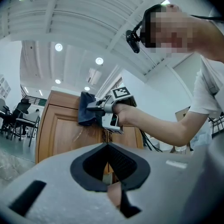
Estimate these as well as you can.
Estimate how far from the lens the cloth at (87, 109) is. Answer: 0.261 m
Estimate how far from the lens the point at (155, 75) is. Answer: 2.250 m
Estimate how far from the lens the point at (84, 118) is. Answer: 0.247 m
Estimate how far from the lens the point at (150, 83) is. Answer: 2.465 m
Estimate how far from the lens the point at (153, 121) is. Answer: 0.177 m
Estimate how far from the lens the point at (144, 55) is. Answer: 1.778 m
